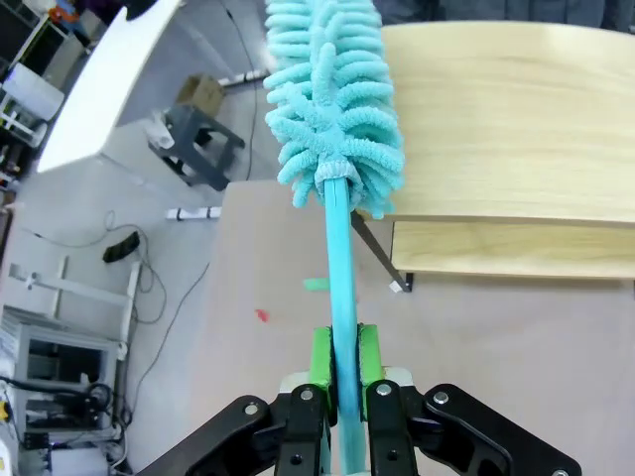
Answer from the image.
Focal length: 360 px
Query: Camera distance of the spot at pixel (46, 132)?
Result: 11.1 ft
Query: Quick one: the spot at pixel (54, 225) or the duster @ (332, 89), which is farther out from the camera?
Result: the spot at pixel (54, 225)
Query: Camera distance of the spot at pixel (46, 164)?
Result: 4.0 ft
